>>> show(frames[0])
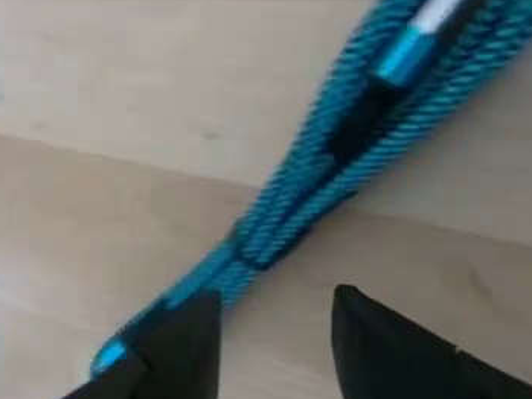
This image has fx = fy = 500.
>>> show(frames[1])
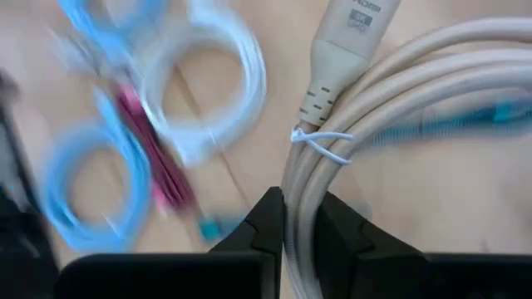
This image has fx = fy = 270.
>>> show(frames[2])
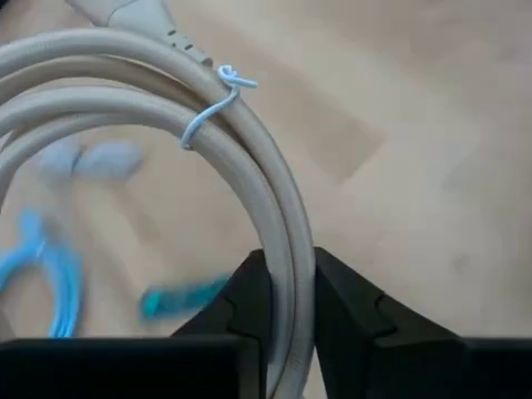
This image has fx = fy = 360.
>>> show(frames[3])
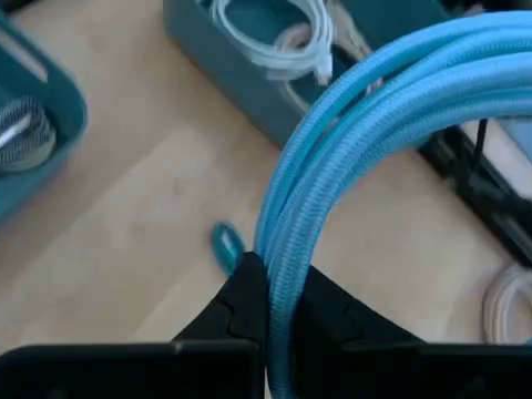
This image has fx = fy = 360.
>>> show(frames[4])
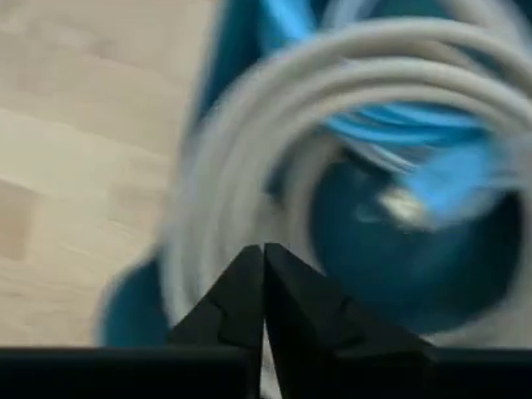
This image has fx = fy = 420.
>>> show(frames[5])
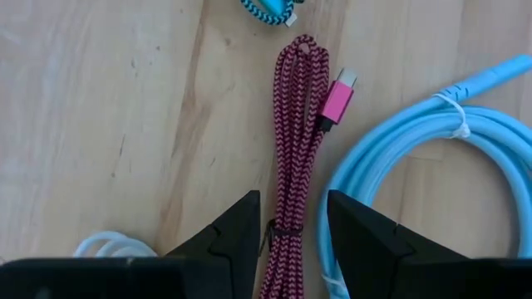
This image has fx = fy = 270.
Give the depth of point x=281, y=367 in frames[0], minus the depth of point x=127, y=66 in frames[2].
5.2 centimetres
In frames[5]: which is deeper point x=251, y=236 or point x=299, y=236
point x=299, y=236
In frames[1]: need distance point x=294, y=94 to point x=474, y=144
approx. 15.9 centimetres
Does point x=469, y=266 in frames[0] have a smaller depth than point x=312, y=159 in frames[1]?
no
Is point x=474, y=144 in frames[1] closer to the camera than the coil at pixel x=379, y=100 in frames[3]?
no
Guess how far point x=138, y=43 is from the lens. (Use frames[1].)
approx. 28.3 centimetres
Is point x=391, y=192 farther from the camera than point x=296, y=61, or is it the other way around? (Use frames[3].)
point x=391, y=192
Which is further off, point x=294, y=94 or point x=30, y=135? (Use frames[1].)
point x=30, y=135
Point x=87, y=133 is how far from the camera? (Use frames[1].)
approx. 29.2 centimetres
